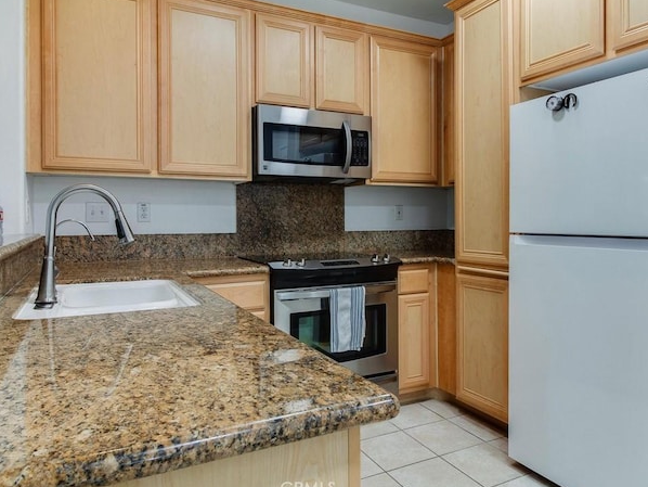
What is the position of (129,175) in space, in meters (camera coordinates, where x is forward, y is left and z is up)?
(2.34, 0.99, 0.35)

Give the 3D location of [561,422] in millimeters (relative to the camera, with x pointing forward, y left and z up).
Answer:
(1789, -924, -694)

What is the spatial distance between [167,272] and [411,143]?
69.8 inches

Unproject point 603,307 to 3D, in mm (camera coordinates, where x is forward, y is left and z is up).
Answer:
(1626, -988, -226)

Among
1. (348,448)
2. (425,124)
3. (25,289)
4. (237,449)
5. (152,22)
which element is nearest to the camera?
(237,449)

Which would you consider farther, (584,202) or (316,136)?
(316,136)

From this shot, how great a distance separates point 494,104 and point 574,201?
746 mm

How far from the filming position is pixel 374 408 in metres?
0.58

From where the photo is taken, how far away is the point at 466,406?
264cm

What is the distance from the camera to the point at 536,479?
1936 mm

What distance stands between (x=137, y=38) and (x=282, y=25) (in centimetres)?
79

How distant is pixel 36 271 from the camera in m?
1.92

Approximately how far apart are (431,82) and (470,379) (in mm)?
1884

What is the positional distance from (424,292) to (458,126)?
0.99m

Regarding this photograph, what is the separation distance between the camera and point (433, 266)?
9.20 ft

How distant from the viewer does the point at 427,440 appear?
230cm

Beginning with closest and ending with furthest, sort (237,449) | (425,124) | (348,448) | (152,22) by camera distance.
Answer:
(237,449), (348,448), (152,22), (425,124)

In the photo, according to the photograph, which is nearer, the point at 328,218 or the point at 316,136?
the point at 316,136

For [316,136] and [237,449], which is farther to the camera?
[316,136]

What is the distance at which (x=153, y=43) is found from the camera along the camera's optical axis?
7.71 feet

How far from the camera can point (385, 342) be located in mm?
2687

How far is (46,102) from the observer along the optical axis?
2149mm

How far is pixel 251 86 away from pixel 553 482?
238cm
